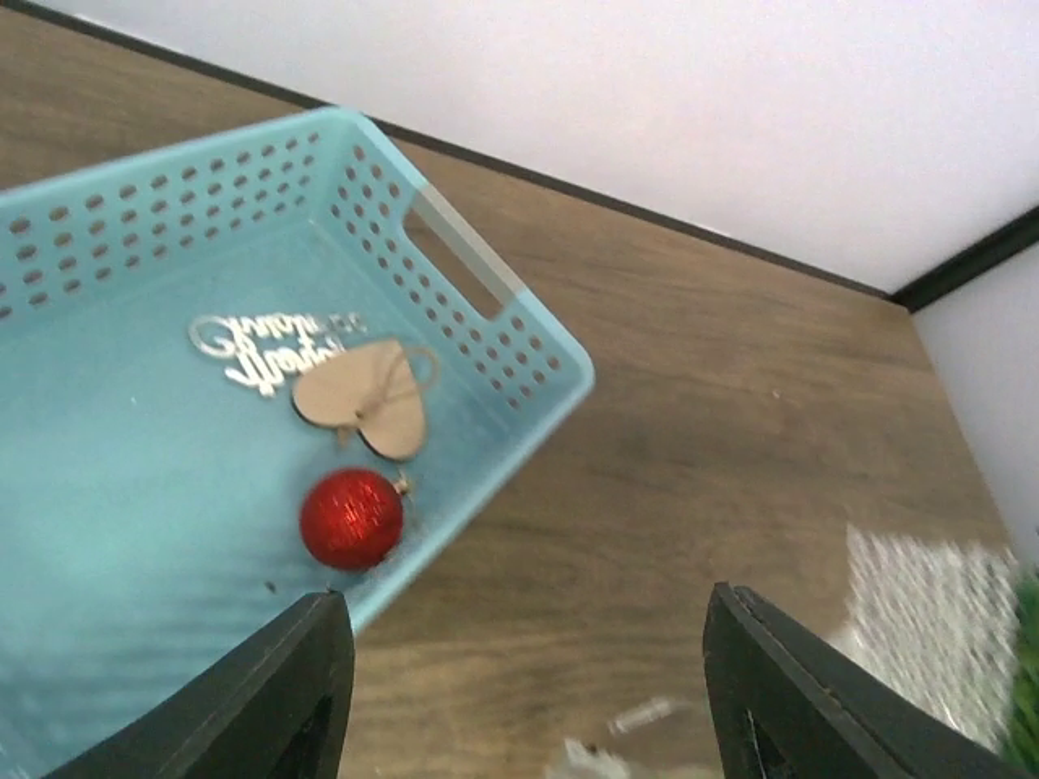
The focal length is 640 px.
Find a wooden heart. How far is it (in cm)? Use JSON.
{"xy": [366, 390], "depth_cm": 36.1}
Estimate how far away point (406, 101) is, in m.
0.497
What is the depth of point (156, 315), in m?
0.329
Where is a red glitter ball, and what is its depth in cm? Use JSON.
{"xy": [351, 518], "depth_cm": 28.6}
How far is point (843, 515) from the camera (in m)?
0.538
